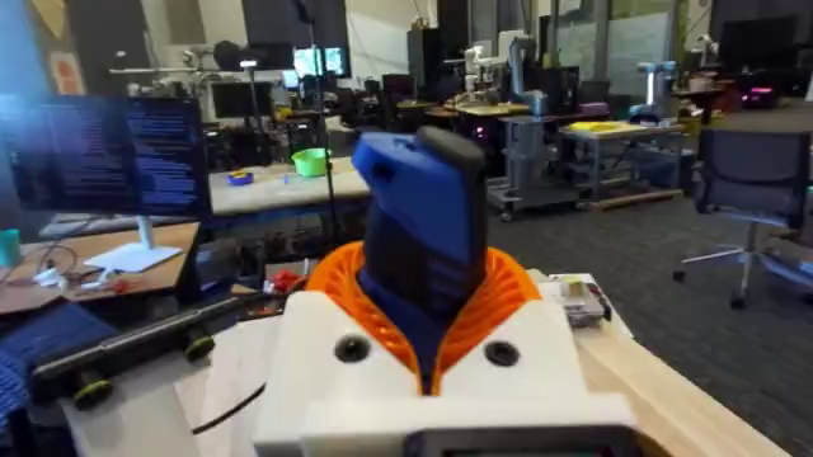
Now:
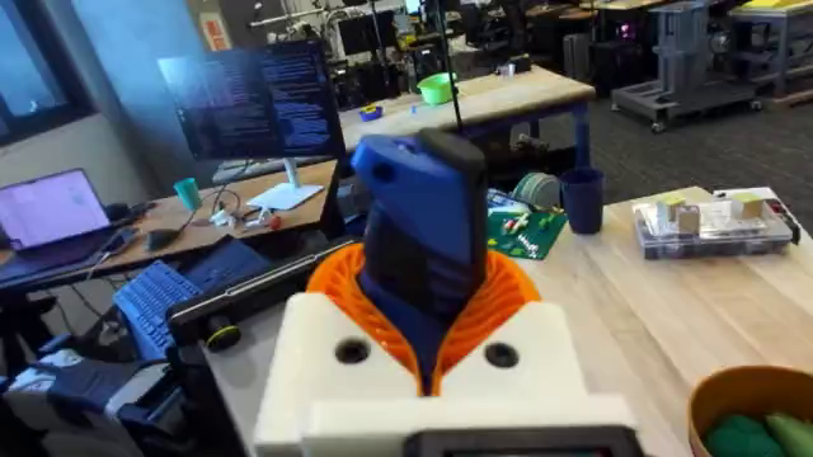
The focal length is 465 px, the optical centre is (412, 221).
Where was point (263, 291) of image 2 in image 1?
[142, 345]
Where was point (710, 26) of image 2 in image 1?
[545, 138]
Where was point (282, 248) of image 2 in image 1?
[128, 314]
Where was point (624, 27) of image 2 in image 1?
[479, 129]
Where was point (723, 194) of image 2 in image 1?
[556, 277]
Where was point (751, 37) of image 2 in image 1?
[575, 151]
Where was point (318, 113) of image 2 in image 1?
[186, 172]
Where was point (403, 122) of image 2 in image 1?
[274, 191]
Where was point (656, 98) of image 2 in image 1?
[505, 192]
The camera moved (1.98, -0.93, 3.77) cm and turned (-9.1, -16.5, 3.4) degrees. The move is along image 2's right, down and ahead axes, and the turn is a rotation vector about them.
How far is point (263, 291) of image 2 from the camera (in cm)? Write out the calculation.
Same point in image 1: (142, 345)
Lens distortion: small
Without the rotation = (142, 345) rotated by (9.1, 16.5, -3.4) degrees = (309, 269)
Parallax in x = 309 - 263 = 46 px
Pixels from centre = 309 - 412 = -103 px
Depth = (focal length * move right - pixels from centre * move ahead) / parallax = (465 * 1.98 - (-103) * 3.77) / 46 = (920.7 - (-388.31)) / 46 = 1309.01 / 46 = 28.5 cm
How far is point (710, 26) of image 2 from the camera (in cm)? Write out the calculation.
Same point in image 1: (545, 138)
Lens distortion: small
Without the rotation = (545, 138) rotated by (9.1, 16.5, -3.4) degrees = (710, 27)
Parallax in y = 27 - 26 = 1 px, too small to triangulate
Depth by eye: about 389.7 cm
